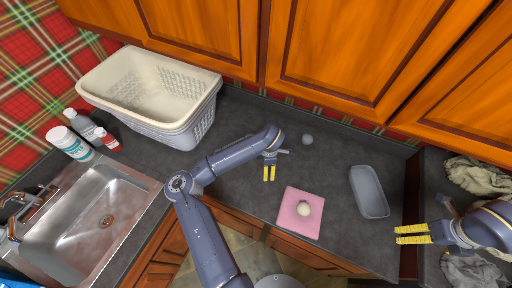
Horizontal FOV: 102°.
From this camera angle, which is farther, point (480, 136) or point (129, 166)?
point (129, 166)

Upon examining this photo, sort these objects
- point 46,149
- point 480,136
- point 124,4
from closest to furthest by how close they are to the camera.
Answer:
point 480,136, point 124,4, point 46,149

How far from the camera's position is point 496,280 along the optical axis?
70.4 cm

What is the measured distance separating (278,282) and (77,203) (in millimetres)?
1388

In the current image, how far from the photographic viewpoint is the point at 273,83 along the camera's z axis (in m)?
0.657

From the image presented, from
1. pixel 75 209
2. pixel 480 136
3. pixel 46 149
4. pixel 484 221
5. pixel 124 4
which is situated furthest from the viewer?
pixel 75 209

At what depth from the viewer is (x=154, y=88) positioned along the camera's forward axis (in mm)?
1288

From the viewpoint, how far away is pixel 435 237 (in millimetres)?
522

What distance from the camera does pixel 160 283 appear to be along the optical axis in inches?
49.41

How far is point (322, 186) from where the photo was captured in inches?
40.88

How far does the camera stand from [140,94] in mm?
1234

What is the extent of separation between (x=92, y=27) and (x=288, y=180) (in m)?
1.088

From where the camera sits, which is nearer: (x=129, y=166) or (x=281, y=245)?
(x=129, y=166)

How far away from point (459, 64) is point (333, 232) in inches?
29.72

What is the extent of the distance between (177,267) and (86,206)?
2.333 feet

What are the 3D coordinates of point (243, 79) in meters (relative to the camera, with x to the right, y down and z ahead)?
(-0.044, -0.227, 0.727)

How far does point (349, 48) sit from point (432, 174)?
81.5 centimetres

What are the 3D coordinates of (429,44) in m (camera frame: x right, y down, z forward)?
(0.344, -0.197, 0.411)

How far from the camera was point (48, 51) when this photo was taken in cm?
86.0

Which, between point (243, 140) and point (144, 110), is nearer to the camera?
point (243, 140)

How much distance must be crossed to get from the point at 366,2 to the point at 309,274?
5.837 ft

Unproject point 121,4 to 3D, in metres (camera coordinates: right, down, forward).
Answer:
(-0.449, -0.465, 0.691)

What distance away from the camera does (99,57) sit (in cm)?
105.5
